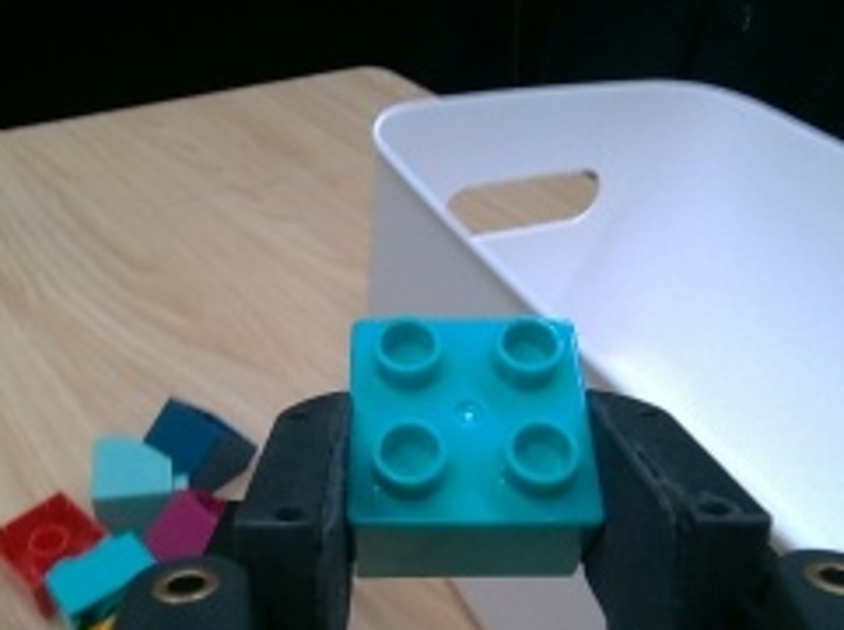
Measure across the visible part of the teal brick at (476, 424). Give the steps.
True size ≈ 3.8 cm
Opposite edges: (476, 320), (476, 575)
Size in pixels = 575 - 320 = 255 px
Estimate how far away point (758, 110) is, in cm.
31.4
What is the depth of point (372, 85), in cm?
68.6
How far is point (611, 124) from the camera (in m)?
0.322
